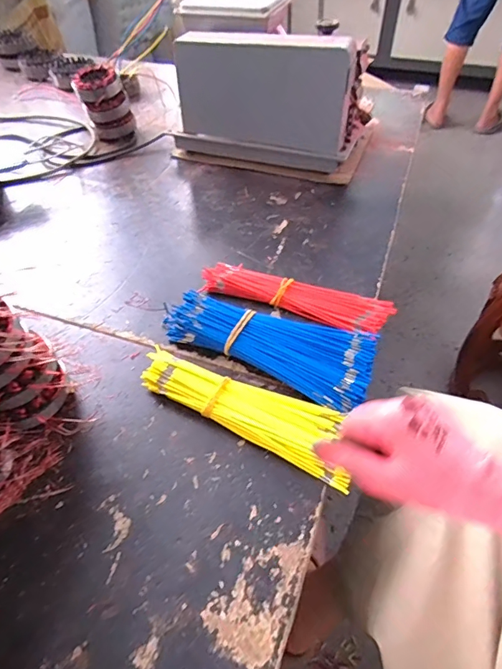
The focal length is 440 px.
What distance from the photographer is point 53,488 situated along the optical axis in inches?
16.78

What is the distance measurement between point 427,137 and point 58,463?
2.100 meters

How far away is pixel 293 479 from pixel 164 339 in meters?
0.229

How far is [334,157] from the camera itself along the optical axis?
2.488 feet

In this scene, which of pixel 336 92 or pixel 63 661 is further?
pixel 336 92

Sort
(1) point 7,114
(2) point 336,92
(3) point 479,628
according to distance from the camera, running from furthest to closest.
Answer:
1. (1) point 7,114
2. (2) point 336,92
3. (3) point 479,628

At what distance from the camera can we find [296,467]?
427 millimetres

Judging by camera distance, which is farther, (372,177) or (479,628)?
(372,177)

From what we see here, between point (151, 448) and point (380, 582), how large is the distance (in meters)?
0.265

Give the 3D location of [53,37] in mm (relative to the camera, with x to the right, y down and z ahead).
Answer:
(-679, -1020, 1524)

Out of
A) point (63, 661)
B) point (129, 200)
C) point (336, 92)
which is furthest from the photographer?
point (129, 200)

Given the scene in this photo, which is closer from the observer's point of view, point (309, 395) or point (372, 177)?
point (309, 395)

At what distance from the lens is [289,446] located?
427 millimetres

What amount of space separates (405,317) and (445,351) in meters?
0.147

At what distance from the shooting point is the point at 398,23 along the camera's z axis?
233.6 centimetres

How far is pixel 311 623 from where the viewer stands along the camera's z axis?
64.4 cm

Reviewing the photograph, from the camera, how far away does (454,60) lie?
2032mm

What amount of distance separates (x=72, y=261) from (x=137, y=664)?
49.9 centimetres

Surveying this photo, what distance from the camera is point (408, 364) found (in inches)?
48.18

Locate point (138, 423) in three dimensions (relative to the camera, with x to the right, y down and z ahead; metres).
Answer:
(-0.119, 0.094, 0.469)

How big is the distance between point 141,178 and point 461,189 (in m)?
1.448

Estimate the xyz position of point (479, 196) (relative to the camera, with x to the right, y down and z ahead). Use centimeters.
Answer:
(93.1, -56.1, 180.5)

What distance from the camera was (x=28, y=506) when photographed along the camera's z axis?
1.361 feet
